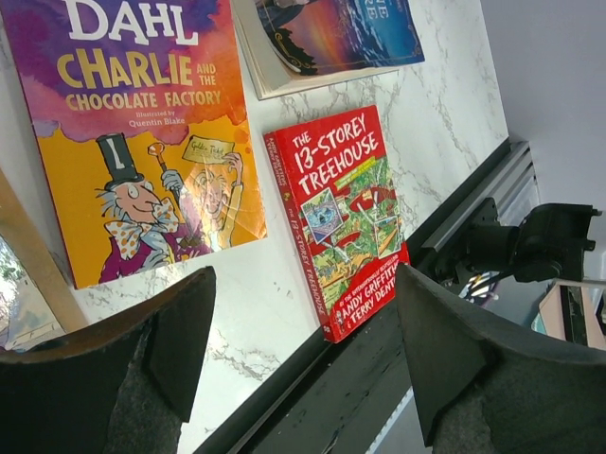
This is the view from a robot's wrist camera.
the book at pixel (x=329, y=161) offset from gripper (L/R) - Right: 2.0 cm.
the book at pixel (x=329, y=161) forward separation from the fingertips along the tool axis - 17.8 cm.
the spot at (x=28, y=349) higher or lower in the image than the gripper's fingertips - Lower.
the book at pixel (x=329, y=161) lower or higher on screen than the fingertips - Higher.
